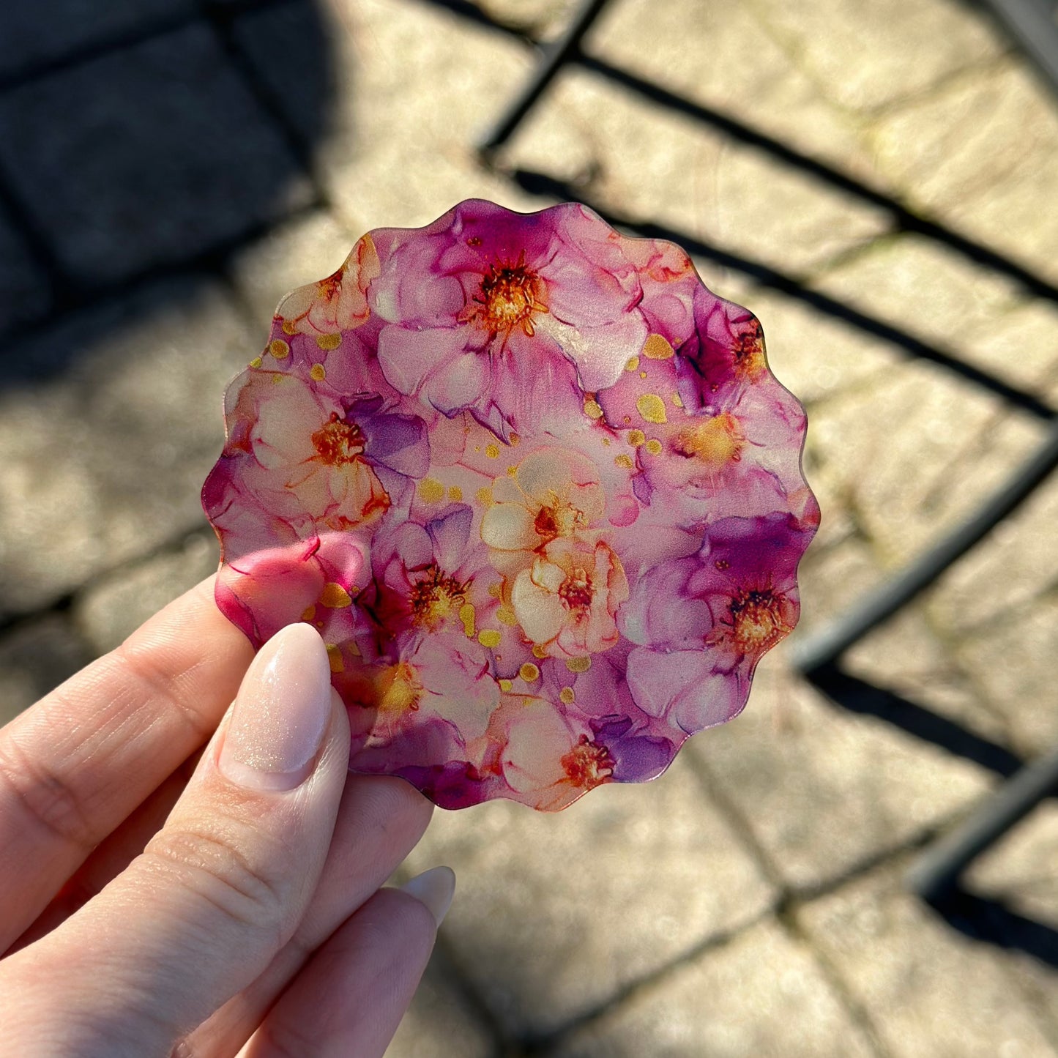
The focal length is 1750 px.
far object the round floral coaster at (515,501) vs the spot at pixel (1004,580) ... The spot at pixel (1004,580)
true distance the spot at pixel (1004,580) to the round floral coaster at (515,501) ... 140 mm
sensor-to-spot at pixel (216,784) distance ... 214 mm
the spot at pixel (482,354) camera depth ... 226 mm
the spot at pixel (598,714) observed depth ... 230 mm
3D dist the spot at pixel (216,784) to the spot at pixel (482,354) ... 64 mm
